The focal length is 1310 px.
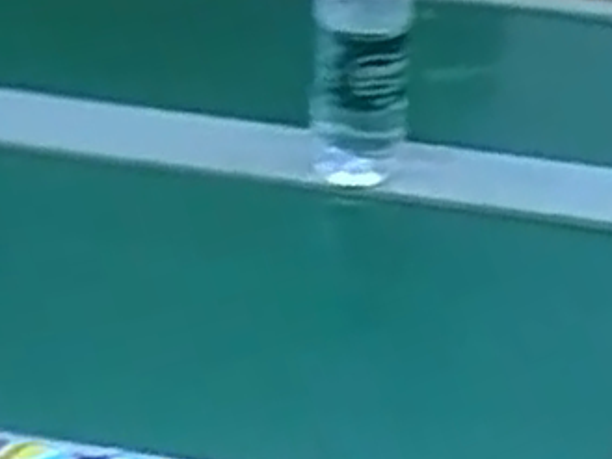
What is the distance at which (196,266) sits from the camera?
1.075 m

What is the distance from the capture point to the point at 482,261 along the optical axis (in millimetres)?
1008

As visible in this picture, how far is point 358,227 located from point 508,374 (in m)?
0.201

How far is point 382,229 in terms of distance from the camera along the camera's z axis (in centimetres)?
99.8

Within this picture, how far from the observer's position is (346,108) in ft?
3.131

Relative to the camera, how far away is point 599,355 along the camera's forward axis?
1.061 meters

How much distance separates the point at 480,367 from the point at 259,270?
0.203m

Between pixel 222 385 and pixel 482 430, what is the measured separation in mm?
230

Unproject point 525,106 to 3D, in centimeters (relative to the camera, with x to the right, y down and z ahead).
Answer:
(21.7, -12.1, 127.8)

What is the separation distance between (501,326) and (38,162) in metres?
0.388

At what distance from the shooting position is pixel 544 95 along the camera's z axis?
1268 millimetres

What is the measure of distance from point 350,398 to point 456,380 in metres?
0.098

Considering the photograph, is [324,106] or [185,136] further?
[185,136]

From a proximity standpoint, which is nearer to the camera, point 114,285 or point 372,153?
point 372,153

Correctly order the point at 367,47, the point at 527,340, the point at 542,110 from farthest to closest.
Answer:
1. the point at 542,110
2. the point at 527,340
3. the point at 367,47

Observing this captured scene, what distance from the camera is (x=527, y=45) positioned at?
1.237 m

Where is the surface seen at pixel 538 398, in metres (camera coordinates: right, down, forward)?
(0.198, 0.144, 1.104)

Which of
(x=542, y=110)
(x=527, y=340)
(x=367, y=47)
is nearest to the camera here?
(x=367, y=47)

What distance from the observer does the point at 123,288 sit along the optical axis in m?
1.108

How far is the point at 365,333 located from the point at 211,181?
7.73 inches

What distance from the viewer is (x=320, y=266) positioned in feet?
3.432

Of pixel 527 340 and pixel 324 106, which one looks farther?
pixel 527 340

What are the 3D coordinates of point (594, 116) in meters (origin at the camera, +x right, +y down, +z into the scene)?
(0.289, -0.114, 1.293)
